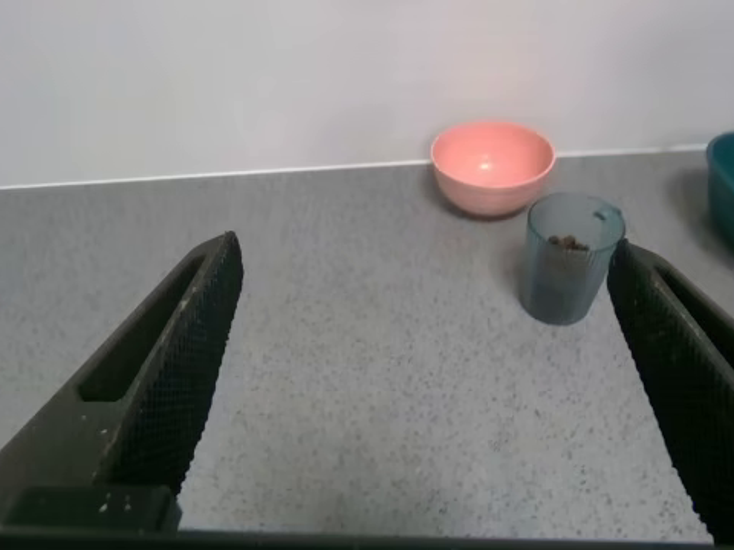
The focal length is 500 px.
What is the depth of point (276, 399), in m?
0.449
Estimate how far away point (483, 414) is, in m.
0.427
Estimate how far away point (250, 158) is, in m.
0.704
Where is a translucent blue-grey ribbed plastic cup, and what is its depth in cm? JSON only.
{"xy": [565, 272], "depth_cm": 43.2}
